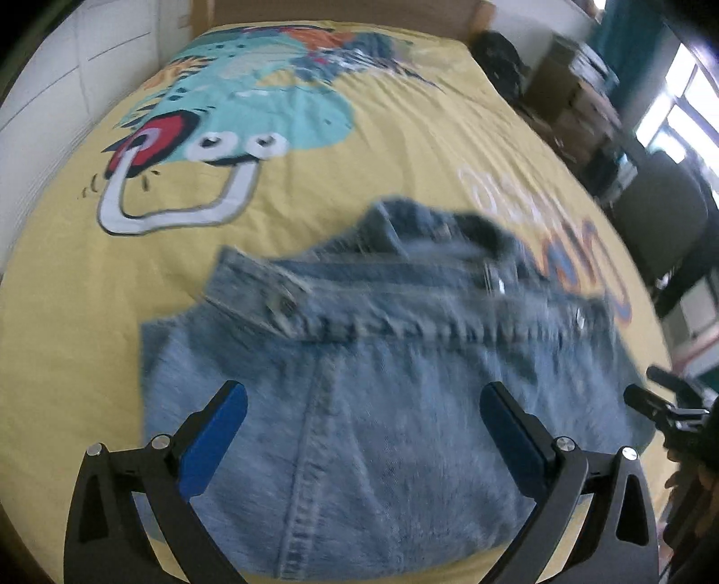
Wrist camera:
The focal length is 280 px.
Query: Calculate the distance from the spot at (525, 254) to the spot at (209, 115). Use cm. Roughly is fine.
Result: Roughly 54 cm.
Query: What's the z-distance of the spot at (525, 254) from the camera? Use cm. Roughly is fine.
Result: The spot at (525, 254) sits about 26 cm away.
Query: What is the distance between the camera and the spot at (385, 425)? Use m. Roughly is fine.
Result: 0.18 m.
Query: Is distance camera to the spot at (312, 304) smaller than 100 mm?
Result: no
